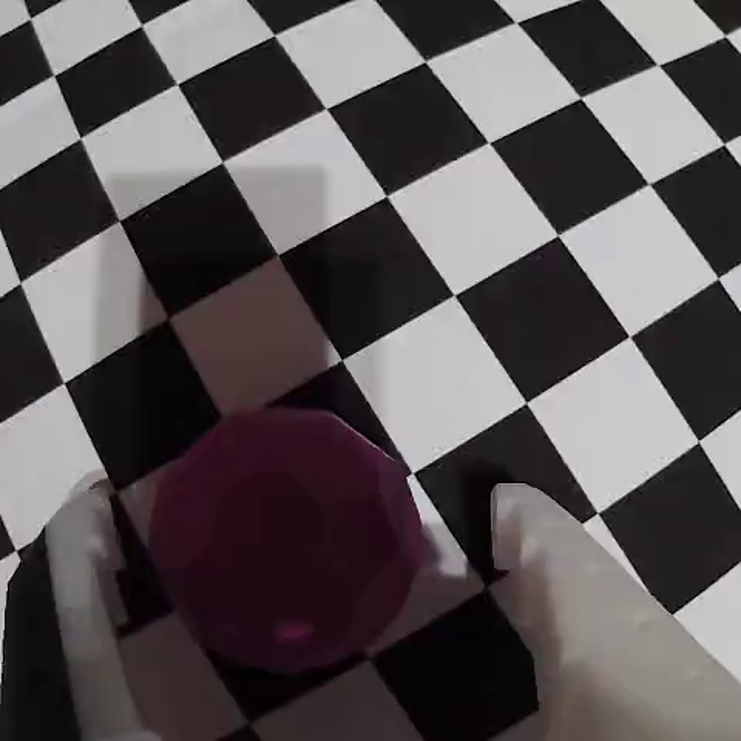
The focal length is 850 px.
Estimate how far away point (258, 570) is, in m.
0.093
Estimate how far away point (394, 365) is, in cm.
12.9
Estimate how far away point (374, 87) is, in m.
0.143
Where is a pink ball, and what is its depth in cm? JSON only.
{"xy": [284, 541], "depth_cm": 9.3}
